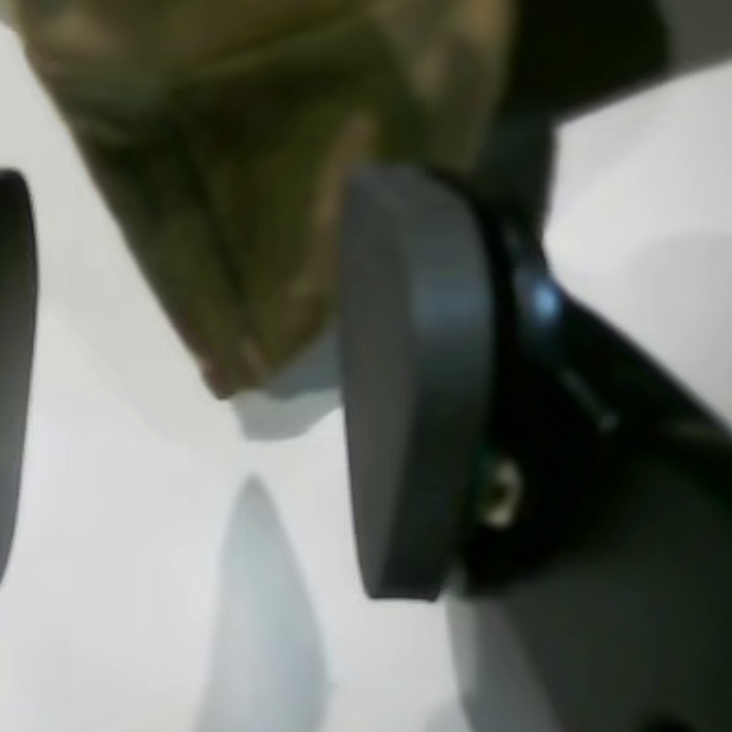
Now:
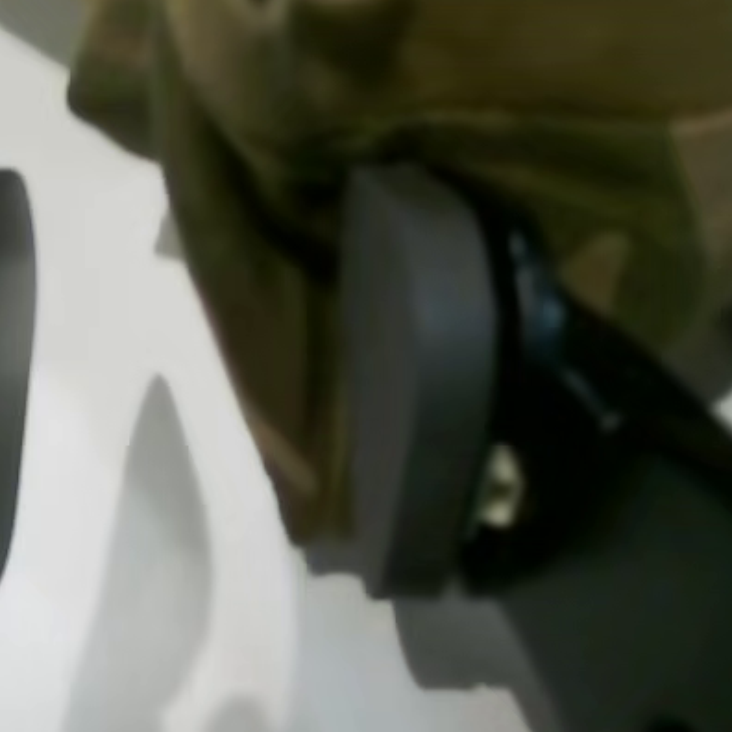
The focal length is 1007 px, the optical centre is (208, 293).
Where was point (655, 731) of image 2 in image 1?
on the gripper
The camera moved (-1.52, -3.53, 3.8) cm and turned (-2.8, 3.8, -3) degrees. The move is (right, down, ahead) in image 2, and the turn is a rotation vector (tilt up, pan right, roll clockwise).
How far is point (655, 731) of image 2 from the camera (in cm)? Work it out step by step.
Same point in image 1: it moves with the camera, so can't triangulate
Depth: about 7.3 cm
